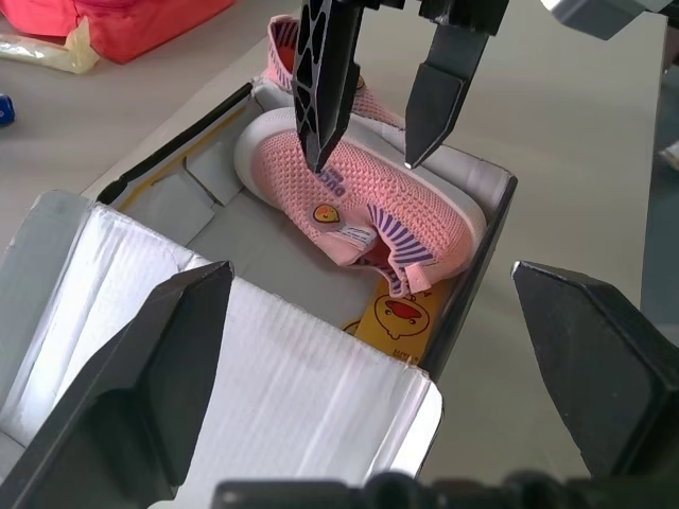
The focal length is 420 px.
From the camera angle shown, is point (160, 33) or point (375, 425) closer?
point (375, 425)

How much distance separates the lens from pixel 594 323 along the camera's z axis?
72 mm

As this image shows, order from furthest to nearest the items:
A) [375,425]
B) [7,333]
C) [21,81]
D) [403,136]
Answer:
[21,81] > [403,136] > [7,333] > [375,425]

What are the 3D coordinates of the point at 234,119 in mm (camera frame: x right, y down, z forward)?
(-67, -87, 265)

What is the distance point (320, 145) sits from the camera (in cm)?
17.6

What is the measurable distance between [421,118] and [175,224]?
0.513ft

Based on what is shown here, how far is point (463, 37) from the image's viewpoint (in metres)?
0.180

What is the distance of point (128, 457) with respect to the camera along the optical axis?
63mm

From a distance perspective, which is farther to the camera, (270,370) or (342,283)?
(342,283)

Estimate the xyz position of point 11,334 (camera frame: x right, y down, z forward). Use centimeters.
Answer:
(-14.8, 3.6, 18.5)

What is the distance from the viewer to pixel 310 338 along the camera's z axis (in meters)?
0.156

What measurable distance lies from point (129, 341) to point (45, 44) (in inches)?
16.74

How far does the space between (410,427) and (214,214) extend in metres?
0.197

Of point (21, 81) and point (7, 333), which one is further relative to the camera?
point (21, 81)

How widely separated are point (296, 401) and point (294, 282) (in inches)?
4.42

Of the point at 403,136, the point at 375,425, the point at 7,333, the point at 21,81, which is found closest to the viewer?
the point at 375,425

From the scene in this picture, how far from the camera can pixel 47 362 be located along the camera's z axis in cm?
18.7

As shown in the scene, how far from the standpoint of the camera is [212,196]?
0.273 metres

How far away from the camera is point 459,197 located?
22.9cm

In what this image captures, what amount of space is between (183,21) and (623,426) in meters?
0.474

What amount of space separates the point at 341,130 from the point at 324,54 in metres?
0.031

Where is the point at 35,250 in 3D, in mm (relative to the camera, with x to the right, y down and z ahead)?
(-142, -2, 192)

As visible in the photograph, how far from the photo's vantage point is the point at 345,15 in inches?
6.05
